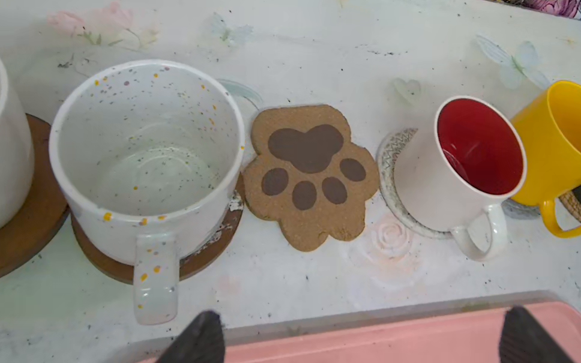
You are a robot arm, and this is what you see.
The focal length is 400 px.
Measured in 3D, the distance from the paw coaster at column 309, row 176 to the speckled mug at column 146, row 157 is 12.2 cm.
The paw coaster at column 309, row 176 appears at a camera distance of 34.7 cm.
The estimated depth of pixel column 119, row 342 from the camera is 28.6 cm.
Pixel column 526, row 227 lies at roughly 38.2 cm from the camera.
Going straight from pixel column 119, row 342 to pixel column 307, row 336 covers 11.2 cm.
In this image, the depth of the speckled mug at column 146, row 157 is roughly 30.9 cm.
